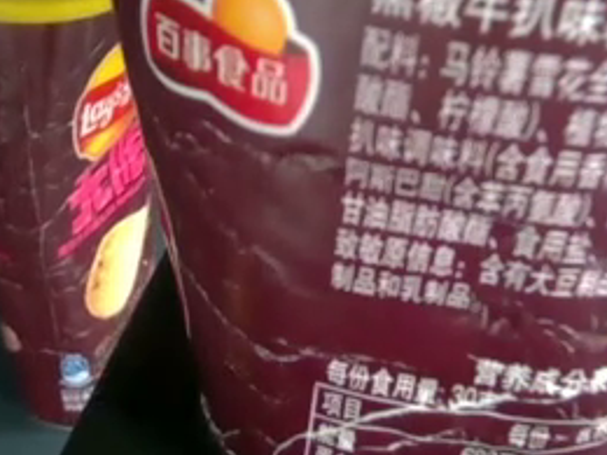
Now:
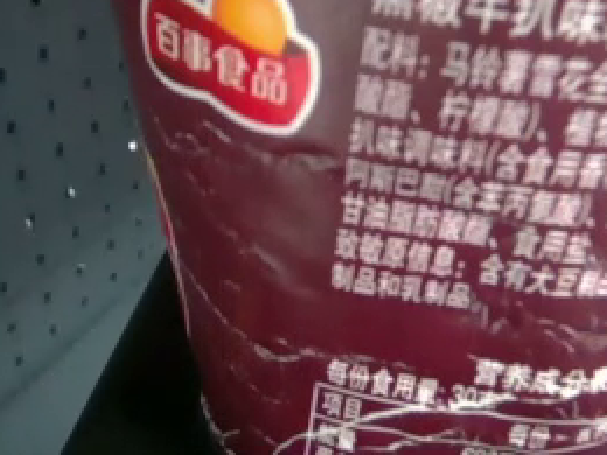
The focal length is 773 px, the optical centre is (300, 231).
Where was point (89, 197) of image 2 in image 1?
hidden
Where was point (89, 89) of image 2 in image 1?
hidden
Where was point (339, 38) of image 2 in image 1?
on the gripper
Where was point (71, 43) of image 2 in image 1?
out of view
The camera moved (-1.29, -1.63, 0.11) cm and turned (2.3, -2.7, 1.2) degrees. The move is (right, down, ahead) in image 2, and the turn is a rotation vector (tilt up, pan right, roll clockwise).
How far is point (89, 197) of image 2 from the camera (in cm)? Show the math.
Match in image 1: hidden, so can't triangulate
Depth ≈ 40.2 cm
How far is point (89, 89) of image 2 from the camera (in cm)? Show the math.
Match in image 1: hidden, so can't triangulate
Depth ≈ 37.5 cm
